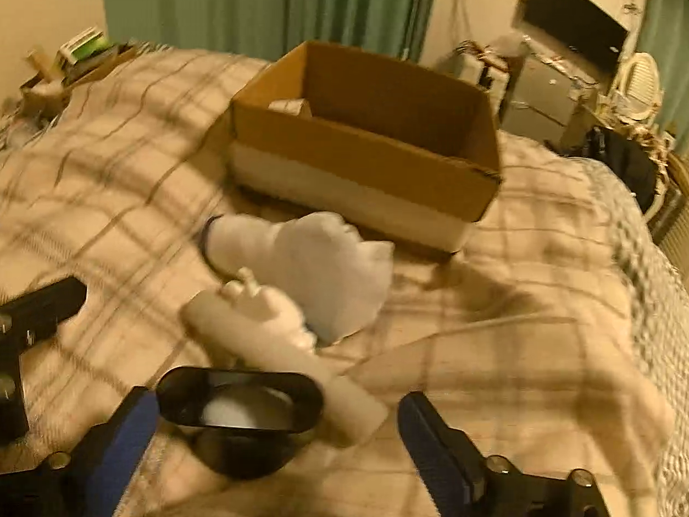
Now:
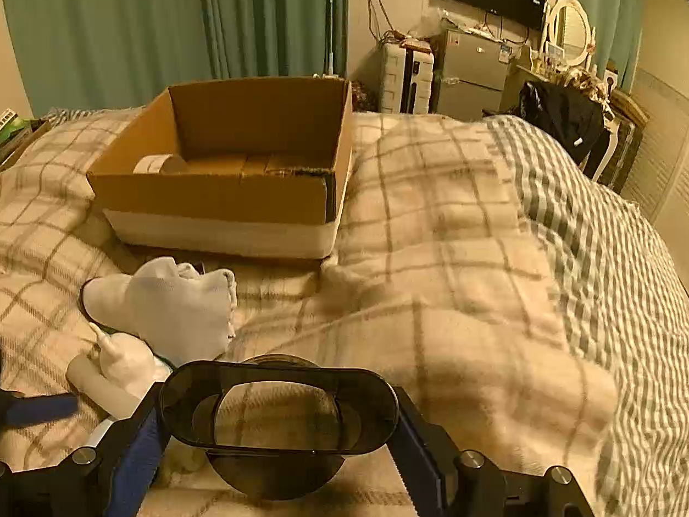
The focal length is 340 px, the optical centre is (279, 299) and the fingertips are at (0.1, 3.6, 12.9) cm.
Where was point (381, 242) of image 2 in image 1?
[499, 250]
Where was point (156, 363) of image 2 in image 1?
[303, 325]
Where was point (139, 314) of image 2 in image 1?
[293, 267]
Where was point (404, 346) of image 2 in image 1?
[573, 353]
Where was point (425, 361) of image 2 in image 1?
[588, 367]
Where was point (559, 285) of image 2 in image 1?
[633, 327]
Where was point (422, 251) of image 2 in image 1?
[540, 269]
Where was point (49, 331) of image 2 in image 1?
[160, 265]
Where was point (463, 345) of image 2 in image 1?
[611, 360]
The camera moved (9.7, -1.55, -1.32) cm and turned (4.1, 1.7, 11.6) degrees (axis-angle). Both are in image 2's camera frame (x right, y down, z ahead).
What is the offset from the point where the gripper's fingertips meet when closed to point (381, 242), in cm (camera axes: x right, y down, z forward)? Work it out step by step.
Same point in image 1: (499, 250)
Lens distortion: too large to triangulate
Depth ≈ 29.3 cm
Right of the camera ≈ 9.2 cm
Down from the camera ≈ -5.1 cm
From the fingertips = (right, down, depth) - fingertips = (9.2, -5.1, 29.3) - (0.1, 3.6, 12.9) = (9.1, -8.7, 16.4) cm
Would the fingertips close on that exact spot? no
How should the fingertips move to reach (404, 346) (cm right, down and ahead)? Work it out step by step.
Same point in image 1: (573, 353)
Lens distortion: too large to triangulate
Depth ≈ 14.3 cm
Right of the camera ≈ 5.6 cm
Down from the camera ≈ 2.1 cm
From the fingertips = (right, down, depth) - fingertips = (5.6, 2.1, 14.3) - (0.1, 3.6, 12.9) = (5.5, -1.5, 1.4) cm
Would the fingertips close on that exact spot? no
